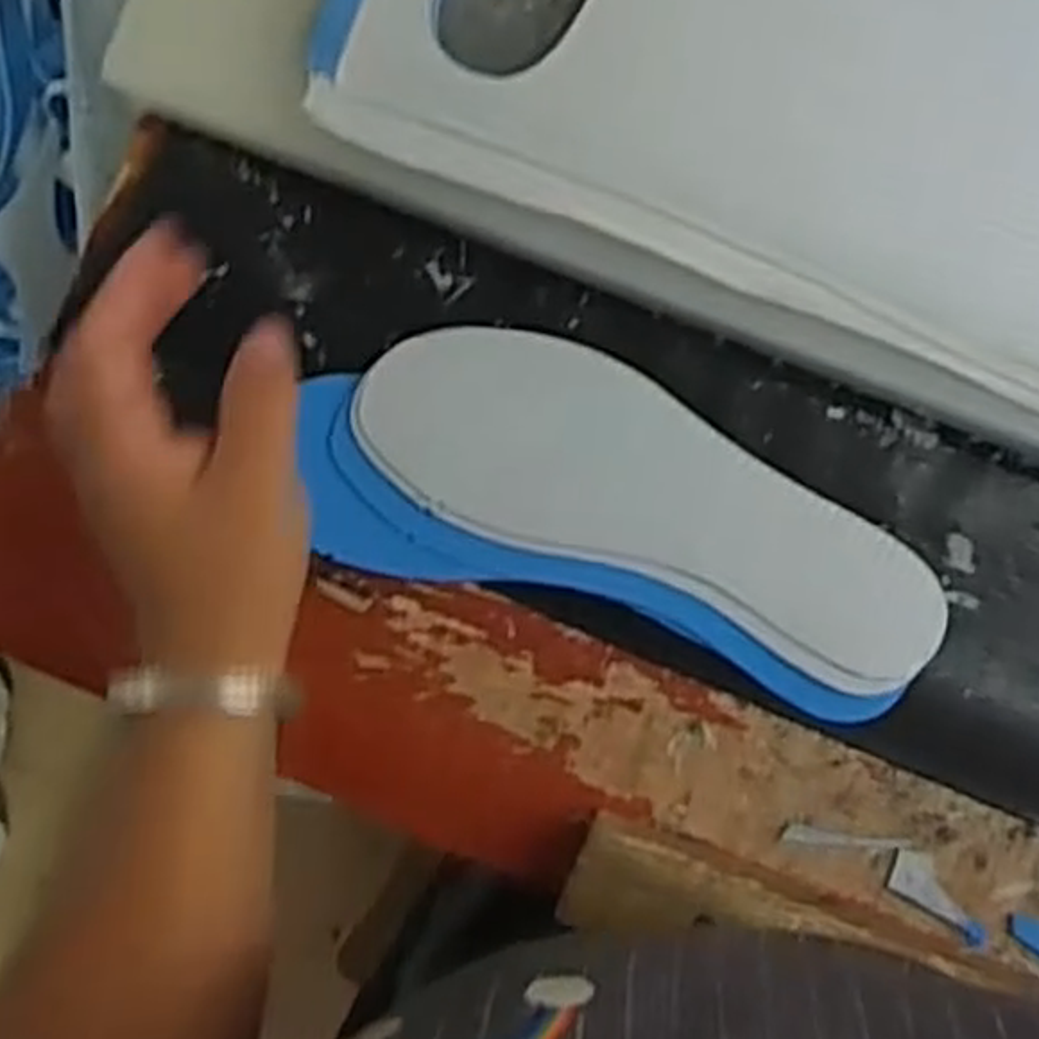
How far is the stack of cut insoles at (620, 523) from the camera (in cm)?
52.1
